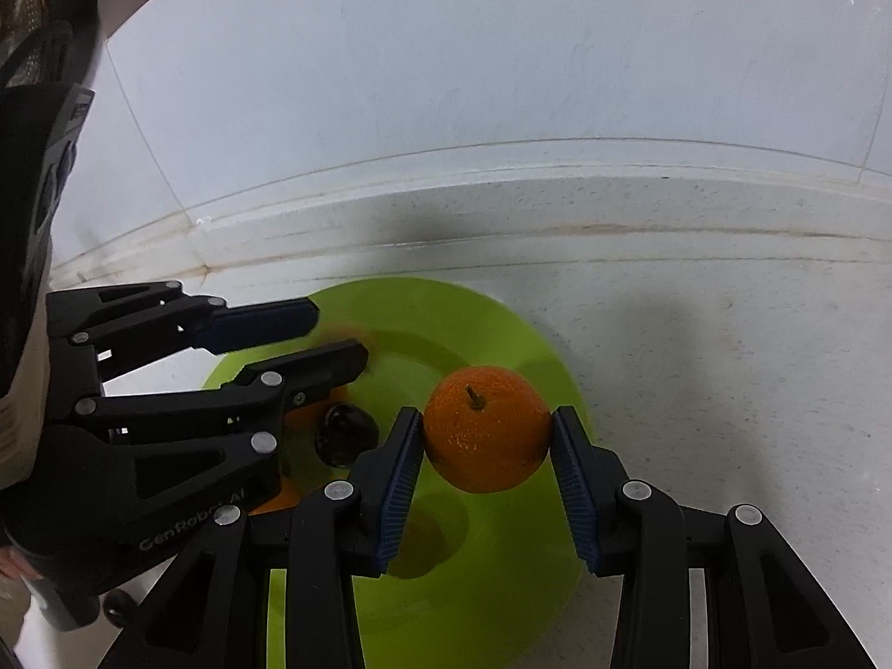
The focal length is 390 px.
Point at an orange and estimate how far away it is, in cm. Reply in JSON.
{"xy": [486, 417], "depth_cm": 9.9}
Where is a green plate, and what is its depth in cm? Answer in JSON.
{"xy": [440, 631], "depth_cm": 10.6}
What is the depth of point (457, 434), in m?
0.10
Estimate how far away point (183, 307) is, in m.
0.12
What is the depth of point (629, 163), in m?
0.22
